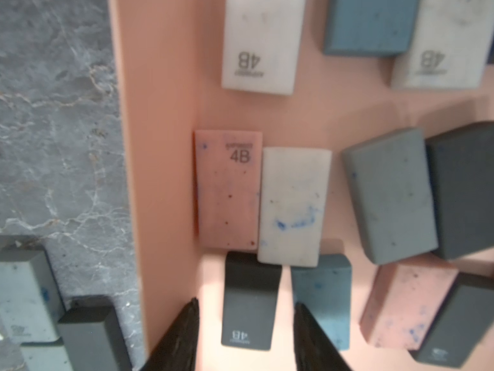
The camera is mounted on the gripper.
Input: Which lateral direction should the end effector move to line up with the light grey eraser seen at x=17, y=273?
Output: left
Input: In screen terms, is the light grey eraser seen at x=17, y=273 up or down from the dark grey eraser seen at x=89, y=329?
Output: up
Input: What's the sideways direction that gets the gripper in line with the dark grey eraser seen at x=89, y=329?
Output: left
Input: If we drive the gripper forward 1 inch, do the fingertips go past the point where they'd be even with the light grey eraser seen at x=17, y=273? True or false?
Output: True
